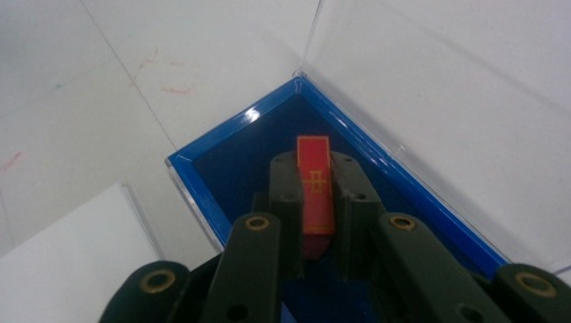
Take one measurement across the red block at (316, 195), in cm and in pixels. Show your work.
Actual size ≈ 4.2 cm
Edge pixels: (313, 135), (319, 256)
Size in the image = sqrt((319 - 313)^2 + (256 - 135)^2) = 121 px
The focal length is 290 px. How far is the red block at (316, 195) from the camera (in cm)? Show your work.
Depth = focal length * actual size / size in the image = 290 * 4.2 / 121 = 10.1 cm
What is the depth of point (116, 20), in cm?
22.3
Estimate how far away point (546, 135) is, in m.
0.149
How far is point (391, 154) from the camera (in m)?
0.131
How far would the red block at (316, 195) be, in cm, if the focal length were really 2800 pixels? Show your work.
Depth = focal length * actual size / size in the image = 2800 * 4.2 / 121 = 97.2 cm
